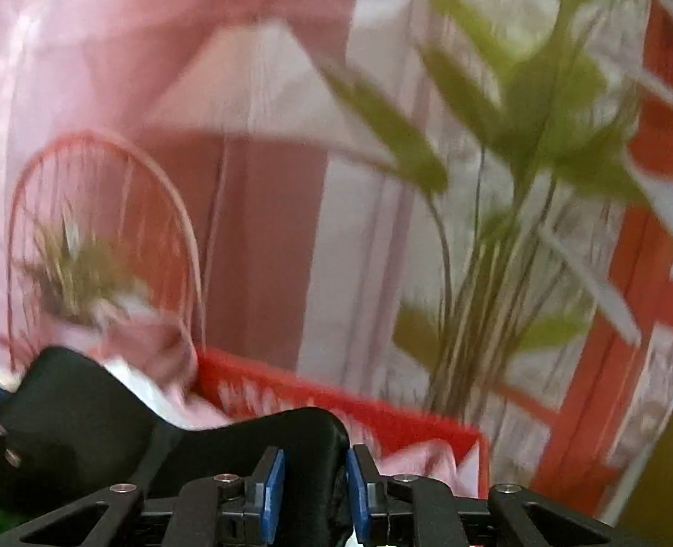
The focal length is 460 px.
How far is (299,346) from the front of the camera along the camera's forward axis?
495mm

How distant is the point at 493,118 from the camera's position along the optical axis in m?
0.406

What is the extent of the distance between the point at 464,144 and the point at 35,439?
40.6 cm

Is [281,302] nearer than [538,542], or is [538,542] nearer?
[538,542]

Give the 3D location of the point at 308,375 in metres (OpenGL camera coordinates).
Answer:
(-0.031, -0.110, -0.500)

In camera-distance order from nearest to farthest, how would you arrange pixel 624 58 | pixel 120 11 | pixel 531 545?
pixel 531 545
pixel 624 58
pixel 120 11

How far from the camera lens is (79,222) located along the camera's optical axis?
54.8cm

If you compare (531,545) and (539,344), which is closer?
(531,545)

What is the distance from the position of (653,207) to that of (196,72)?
1.587 feet

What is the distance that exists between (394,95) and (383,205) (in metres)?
0.108

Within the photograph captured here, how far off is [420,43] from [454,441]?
0.356m

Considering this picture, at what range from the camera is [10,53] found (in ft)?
1.959

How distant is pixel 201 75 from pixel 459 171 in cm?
29.1

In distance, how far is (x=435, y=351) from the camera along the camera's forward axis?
0.467 m

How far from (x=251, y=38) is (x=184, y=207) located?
0.200m

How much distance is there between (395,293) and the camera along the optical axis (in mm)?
465

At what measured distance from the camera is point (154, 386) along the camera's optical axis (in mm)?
288

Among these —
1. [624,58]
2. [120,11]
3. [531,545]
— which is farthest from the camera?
[120,11]

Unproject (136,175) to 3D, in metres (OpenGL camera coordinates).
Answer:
(-0.232, 0.122, -0.510)

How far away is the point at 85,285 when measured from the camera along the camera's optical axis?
55.2cm

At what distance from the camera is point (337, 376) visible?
495 millimetres

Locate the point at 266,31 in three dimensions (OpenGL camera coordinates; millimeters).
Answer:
(-69, 257, -443)

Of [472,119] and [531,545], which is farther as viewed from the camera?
[472,119]
